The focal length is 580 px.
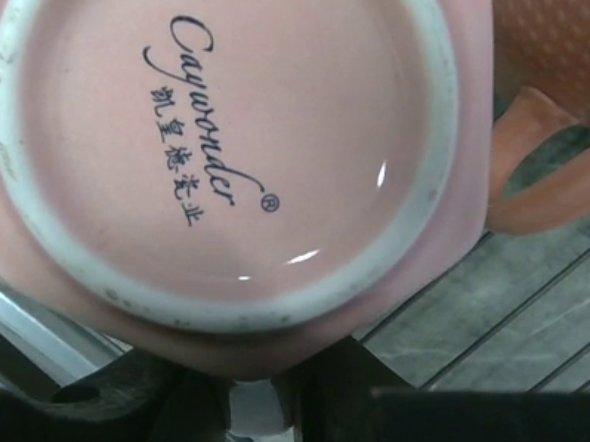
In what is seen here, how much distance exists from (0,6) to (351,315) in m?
0.05

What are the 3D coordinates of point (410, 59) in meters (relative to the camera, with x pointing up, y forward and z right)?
(0.017, 0.061, 0.012)

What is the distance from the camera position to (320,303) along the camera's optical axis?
64mm

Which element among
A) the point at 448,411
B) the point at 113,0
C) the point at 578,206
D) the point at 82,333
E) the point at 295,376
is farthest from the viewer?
the point at 82,333

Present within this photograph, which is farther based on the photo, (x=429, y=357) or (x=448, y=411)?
(x=429, y=357)

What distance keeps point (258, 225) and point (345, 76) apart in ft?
0.06

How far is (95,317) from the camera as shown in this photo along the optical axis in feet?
0.22

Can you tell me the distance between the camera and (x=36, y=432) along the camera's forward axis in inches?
1.32

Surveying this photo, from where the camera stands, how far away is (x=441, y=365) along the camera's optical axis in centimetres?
24.8

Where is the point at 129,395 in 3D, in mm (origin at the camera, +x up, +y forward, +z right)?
(-22, 73, -21)

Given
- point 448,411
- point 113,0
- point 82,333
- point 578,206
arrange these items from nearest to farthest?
1. point 448,411
2. point 113,0
3. point 578,206
4. point 82,333

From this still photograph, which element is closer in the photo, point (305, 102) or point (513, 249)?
point (305, 102)

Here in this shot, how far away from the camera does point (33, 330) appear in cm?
23.4

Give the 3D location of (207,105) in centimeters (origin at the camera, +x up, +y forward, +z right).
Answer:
(1.2, 6.1, -0.9)

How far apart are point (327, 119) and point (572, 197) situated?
0.09m

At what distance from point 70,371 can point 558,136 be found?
217 mm

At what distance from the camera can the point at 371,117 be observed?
0.06m

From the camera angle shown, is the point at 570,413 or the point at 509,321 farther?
the point at 509,321

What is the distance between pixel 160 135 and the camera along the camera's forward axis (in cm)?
6.1

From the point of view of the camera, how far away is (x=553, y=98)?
0.520 feet

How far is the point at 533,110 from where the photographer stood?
0.17 m

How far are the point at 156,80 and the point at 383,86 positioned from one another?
0.078 feet

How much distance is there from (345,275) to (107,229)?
26 mm
